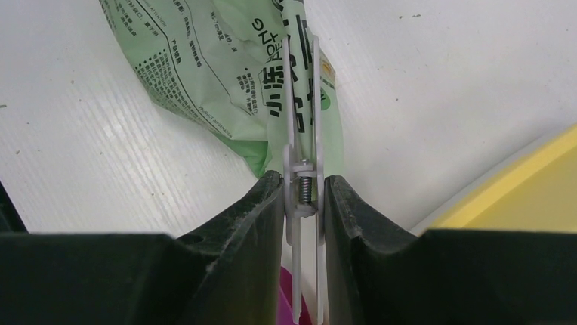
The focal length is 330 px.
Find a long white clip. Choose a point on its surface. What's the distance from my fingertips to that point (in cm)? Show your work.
Where the fingertips would meet: at (304, 182), depth ≈ 14.9 cm
Long white clip: at (302, 170), depth ≈ 14.5 cm
Ahead = object depth − fingertip depth = 14.5 − 14.9 = -0.4 cm
Right of the fingertips ≈ -0.1 cm
Down from the fingertips ≈ -0.6 cm
Straight-line distance = √(ahead² + right² + down²) = √((-0.4)² + (-0.1)² + (-0.6)²) = 0.7 cm
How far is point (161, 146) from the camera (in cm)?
28.2
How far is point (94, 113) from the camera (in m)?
0.275
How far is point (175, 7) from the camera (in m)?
0.203
